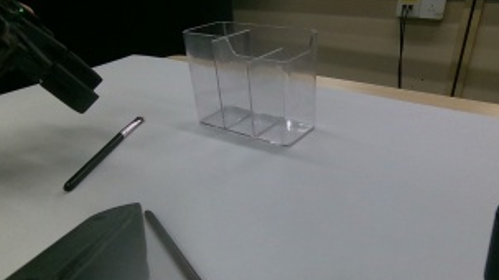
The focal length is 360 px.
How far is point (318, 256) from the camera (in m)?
0.235
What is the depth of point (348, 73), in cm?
158.4
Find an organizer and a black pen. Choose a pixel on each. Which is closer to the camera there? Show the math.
Organizer: pixel (252, 60), depth ≈ 32.4 cm
Black pen: pixel (125, 130), depth ≈ 40.1 cm
Compare the depths: 32.4 < 40.1
Closer to the camera: organizer
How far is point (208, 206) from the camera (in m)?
0.284
